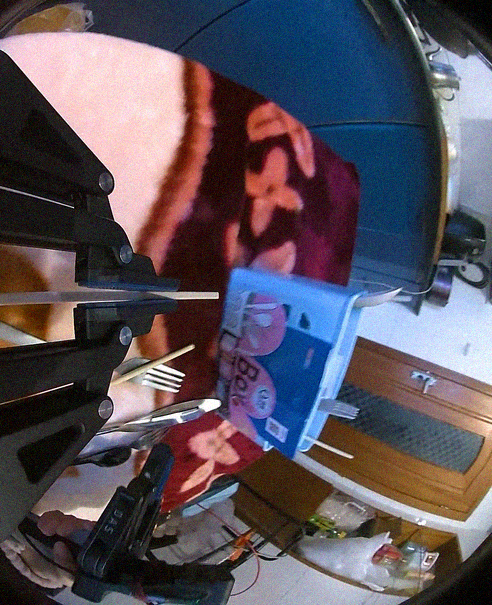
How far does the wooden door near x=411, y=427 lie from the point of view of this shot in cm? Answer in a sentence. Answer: The estimated depth of the wooden door near x=411, y=427 from the camera is 90.7 centimeters.
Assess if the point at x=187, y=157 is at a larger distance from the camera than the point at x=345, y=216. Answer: no
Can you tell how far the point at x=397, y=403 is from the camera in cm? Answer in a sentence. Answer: Along the camera's viewing axis, the point at x=397, y=403 is 103.0 centimeters out.
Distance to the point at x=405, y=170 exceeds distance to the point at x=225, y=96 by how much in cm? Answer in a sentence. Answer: The depth of the point at x=405, y=170 minus the depth of the point at x=225, y=96 comes out to 26.3 centimeters.
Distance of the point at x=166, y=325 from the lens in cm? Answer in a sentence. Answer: Looking through the camera, the point at x=166, y=325 is about 18.1 centimeters away.
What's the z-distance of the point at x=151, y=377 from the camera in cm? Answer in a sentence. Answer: By my estimate, the point at x=151, y=377 is 18.1 centimeters from the camera.
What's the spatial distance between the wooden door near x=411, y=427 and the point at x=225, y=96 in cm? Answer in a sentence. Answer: Going straight from the wooden door near x=411, y=427 to the point at x=225, y=96 covers 160.7 centimeters.
